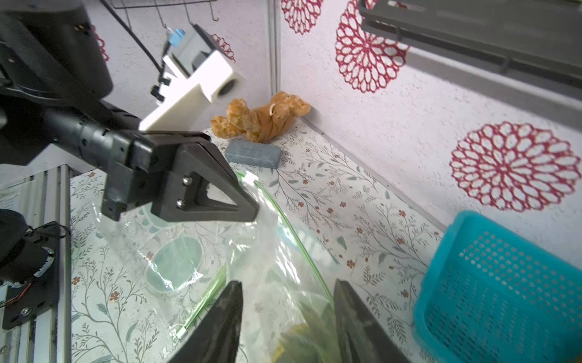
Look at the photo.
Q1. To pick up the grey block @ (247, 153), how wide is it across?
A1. 6.7 cm

